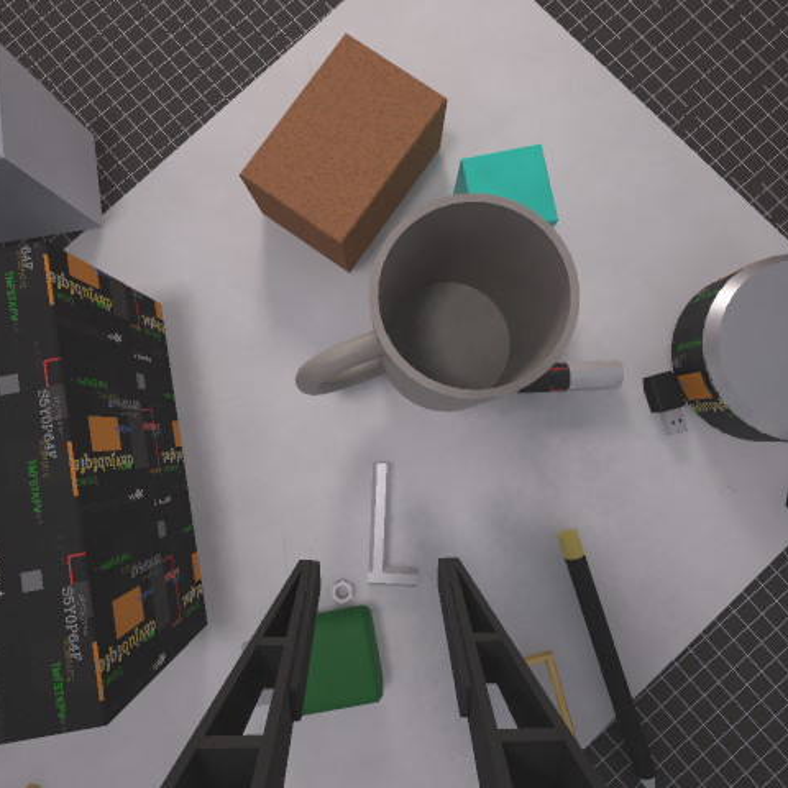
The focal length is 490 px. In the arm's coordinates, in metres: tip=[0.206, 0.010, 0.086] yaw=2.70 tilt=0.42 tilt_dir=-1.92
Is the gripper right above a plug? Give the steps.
Plug: pixel (340, 662)
Spot straight below the gripper: (387, 507)
Offset right in the image ≈ -0.022 m
Offset up in the image ≈ -0.067 m
Image right, in the arm's axes = (cos(yaw), sin(yaw)) = (cos(2.70), sin(2.70)) = (-0.904, 0.427)
Image up, in the arm's axes = (-sin(yaw), cos(yaw)) = (-0.427, -0.904)
Move = offset right × image right + offset up × image up = -0.022 × (-0.904, 0.427) + (-0.067) × (-0.427, -0.904) = (0.048, 0.051) m
Goal = tip + move = (0.206, 0.010) + (0.048, 0.051) = (0.254, 0.061) m
Distance to move = √(0.048² + 0.051²) = 0.070 m
Lined up (within 0.02 m)? 0.070 ≥ 0.02, so no
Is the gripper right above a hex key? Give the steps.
Hex key: pixel (381, 534)
Spot straight below the gripper: (387, 507)
Offset right in the image ≈ -0.003 m
Offset up in the image ≈ -0.012 m
Image right, in the arm's axes = (cos(yaw), sin(yaw)) = (cos(2.70), sin(2.70)) = (-0.904, 0.427)
Image up, in the arm's axes = (-sin(yaw), cos(yaw)) = (-0.427, -0.904)
Move = offset right × image right + offset up × image up = -0.003 × (-0.904, 0.427) + (-0.012) × (-0.427, -0.904) = (0.008, 0.010) m
Goal = tip + move = (0.206, 0.010) + (0.008, 0.010) = (0.214, 0.020) m
Distance to move = √(0.008² + 0.010²) = 0.013 m
Lined up (within 0.02 m)? 0.013 < 0.02, so yes
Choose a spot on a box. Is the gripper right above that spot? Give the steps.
Box: pixel (15, 503)
Spot straight below the gripper: (387, 507)
Offset right in the image ≈ -0.124 m
Offset up in the image ≈ 0.013 m
Image right, in the arm's axes = (cos(yaw), sin(yaw)) = (cos(2.70), sin(2.70)) = (-0.904, 0.427)
Image up, in the arm's axes = (-sin(yaw), cos(yaw)) = (-0.427, -0.904)
Move = offset right × image right + offset up × image up = -0.124 × (-0.904, 0.427) + 0.013 × (-0.427, -0.904) = (0.107, -0.065) m
Goal = tip + move = (0.206, 0.010) + (0.107, -0.065) = (0.313, -0.055) m
Distance to move = √(0.107² + (-0.065)²) = 0.125 m
Lined up (within 0.02 m)? 0.125 ≥ 0.02, so no
